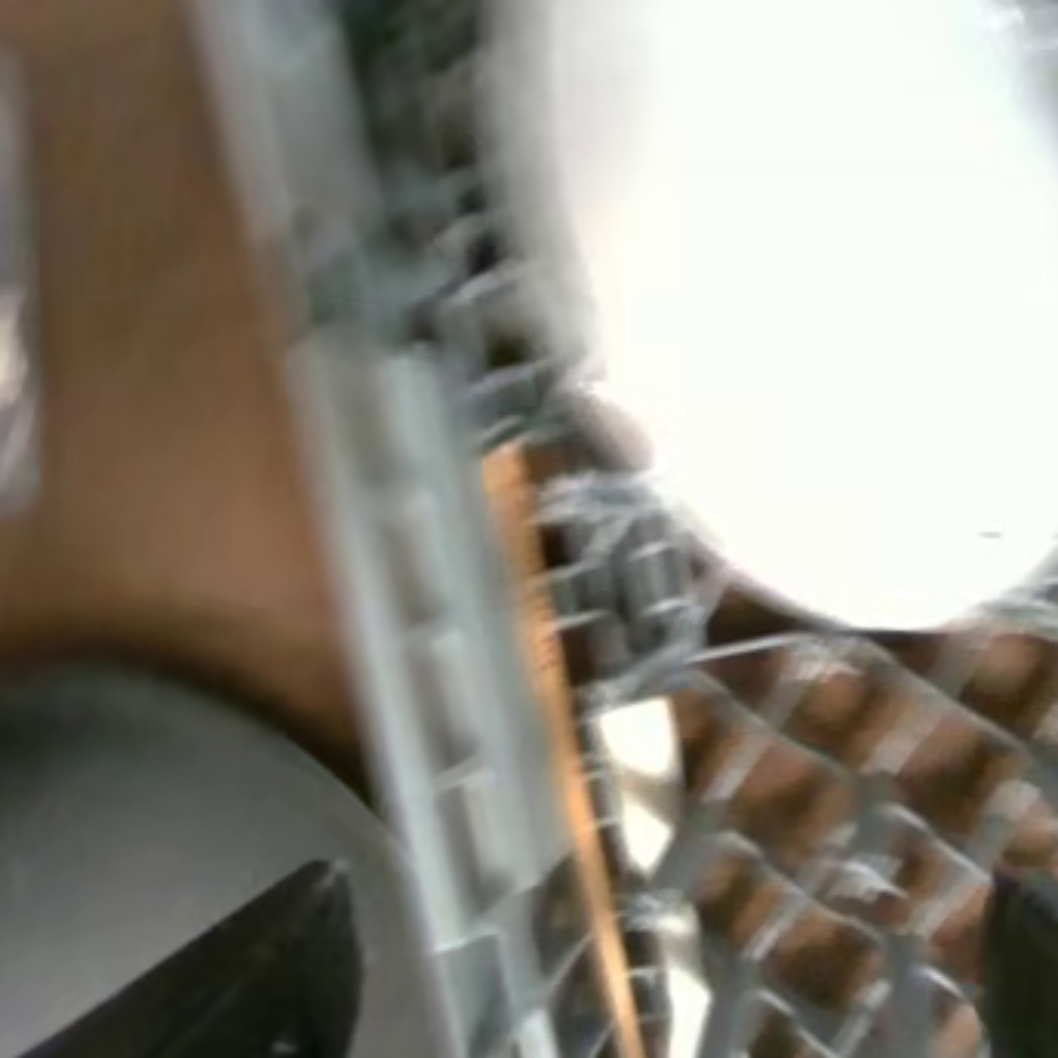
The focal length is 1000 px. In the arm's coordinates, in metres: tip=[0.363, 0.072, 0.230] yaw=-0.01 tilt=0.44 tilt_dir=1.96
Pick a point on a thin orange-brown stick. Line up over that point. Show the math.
Thin orange-brown stick: pixel (555, 702)
Spot straight below the gripper: (804, 646)
Error right in the picture ≈ -0.081 m
Error up in the picture ≈ -0.021 m
Picture right, in the arm's axes = (cos(yaw), sin(yaw)) = (cos(-0.01), sin(-0.01)) = (1.000, -0.010)
Picture up, in the arm's axes = (-sin(yaw), cos(yaw)) = (0.010, 1.000)
Move = error right × picture right + error up × picture up = -0.081 × (1.000, -0.010) + (-0.021) × (0.010, 1.000) = (-0.081, -0.020) m
New position = tip + move = (0.363, 0.072) + (-0.081, -0.020) = (0.282, 0.052) m
Distance to move = √((-0.081)² + (-0.020)²) = 0.083 m
Lined up before the move (within 0.02 m)? 0.083 ≥ 0.02, so no
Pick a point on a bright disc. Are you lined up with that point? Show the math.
Bright disc: pixel (807, 309)
Spot straight below the gripper: (804, 646)
Error right in the picture ≈ 0.008 m
Error up in the picture ≈ 0.075 m
Picture right, in the arm's axes = (cos(yaw), sin(yaw)) = (cos(-0.01), sin(-0.01)) = (1.000, -0.010)
Picture up, in the arm's axes = (-sin(yaw), cos(yaw)) = (0.010, 1.000)
Move = error right × picture right + error up × picture up = 0.008 × (1.000, -0.010) + 0.075 × (0.010, 1.000) = (0.009, 0.075) m
New position = tip + move = (0.363, 0.072) + (0.009, 0.075) = (0.372, 0.147) m
Distance to move = √(0.009² + 0.075²) = 0.076 m
Lined up (within 0.02 m)? 0.076 ≥ 0.02, so no
